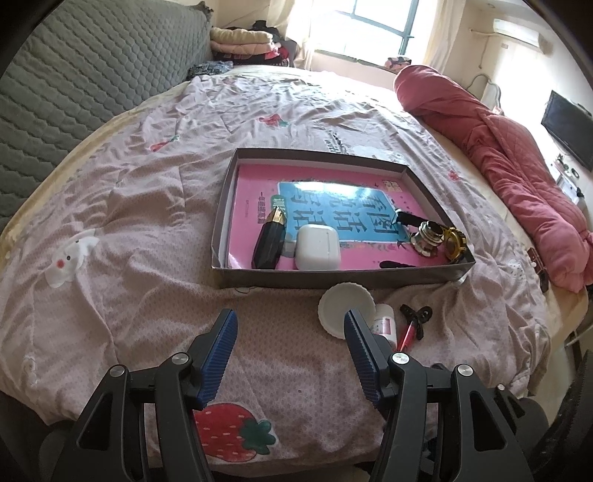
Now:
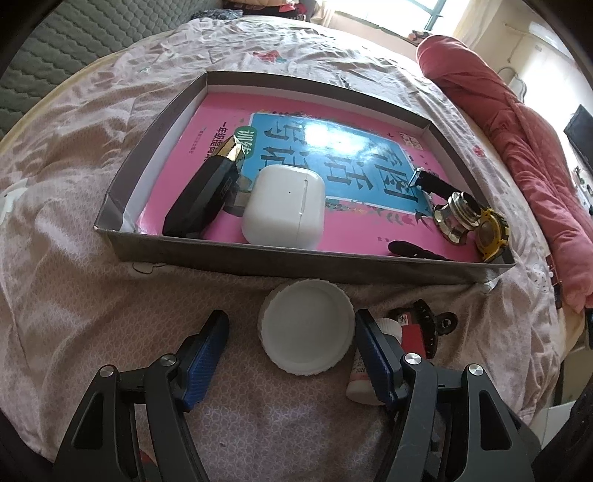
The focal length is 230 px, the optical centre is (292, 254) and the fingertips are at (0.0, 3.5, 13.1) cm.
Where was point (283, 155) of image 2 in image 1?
[307, 215]
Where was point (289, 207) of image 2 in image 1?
[321, 249]
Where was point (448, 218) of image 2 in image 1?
[420, 241]
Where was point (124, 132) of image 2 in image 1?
[183, 198]
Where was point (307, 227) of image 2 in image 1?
[333, 259]
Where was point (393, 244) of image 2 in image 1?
[382, 263]
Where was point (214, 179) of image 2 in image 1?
[276, 237]
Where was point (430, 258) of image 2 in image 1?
[406, 268]
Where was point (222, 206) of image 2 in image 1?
[281, 252]
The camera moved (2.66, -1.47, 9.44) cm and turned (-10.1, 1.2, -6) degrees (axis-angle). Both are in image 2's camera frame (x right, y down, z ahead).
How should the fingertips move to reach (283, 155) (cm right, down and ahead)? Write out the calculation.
Same point in image 1: (307, 215)
Lens distortion: small
Corrected for the turn = (307, 215) rotated by (10.1, -1.2, 6) degrees = (309, 173)
Disparity in x = 309 - 283 = 26 px
Pixels from centre = 309 - 292 = 17 px
Depth = (focal length × move right - pixels from centre × move ahead) / disparity = (230 × 2.66 - 17 × 9.44) / 26 = (611.8 - 160.48) / 26 = 451.32 / 26 = 17.4 cm
Right of the camera ≈ -0.7 cm
Down from the camera ≈ -8.0 cm
From the fingertips = (right, down, depth) - fingertips = (-0.7, -8.0, 17.4) - (0.0, 3.5, 13.1) = (-0.7, -11.5, 4.3) cm
Between the fingers? no
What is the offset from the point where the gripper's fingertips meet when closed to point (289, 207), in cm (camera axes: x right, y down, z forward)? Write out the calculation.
Same point in image 1: (321, 249)
Lens distortion: small
Corrected for the turn = (321, 249) rotated by (10.1, -1.2, 6) degrees = (319, 211)
Disparity in x = 319 - 289 = 30 px
Pixels from centre = 319 - 292 = 27 px
Depth = (focal length × move right - pixels from centre × move ahead) / disparity = (230 × 2.66 - 27 × 9.44) / 30 = (611.8 - 254.88) / 30 = 356.92 / 30 = 11.9 cm
Right of the camera = (x - centre x) × depth / focal length = (289 - 292) × 11.9 / 230 = -0.2 cm
Down from the camera = (y - centre y) × depth / focal length = (207 - 254) × 11.9 / 230 = -2.4 cm
From the fingertips = (right, down, depth) - fingertips = (-0.2, -2.4, 11.9) - (0.0, 3.5, 13.1) = (-0.2, -5.9, -1.2) cm
Between the fingers? no
